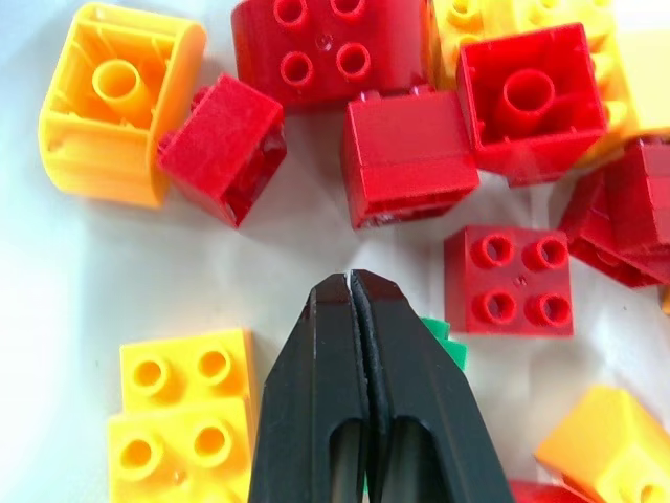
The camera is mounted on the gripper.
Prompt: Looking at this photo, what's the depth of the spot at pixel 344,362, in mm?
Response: Somewhere near 65 millimetres.

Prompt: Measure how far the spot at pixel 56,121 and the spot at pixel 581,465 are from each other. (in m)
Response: Approximately 0.154 metres.

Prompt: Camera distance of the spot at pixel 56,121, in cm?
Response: Looks like 9.8 centimetres.

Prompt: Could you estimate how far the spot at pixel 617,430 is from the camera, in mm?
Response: It's roughly 102 millimetres from the lens.

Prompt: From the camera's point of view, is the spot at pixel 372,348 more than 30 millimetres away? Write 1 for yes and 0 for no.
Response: 1

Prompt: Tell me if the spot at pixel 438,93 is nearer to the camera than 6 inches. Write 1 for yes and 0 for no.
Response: 1

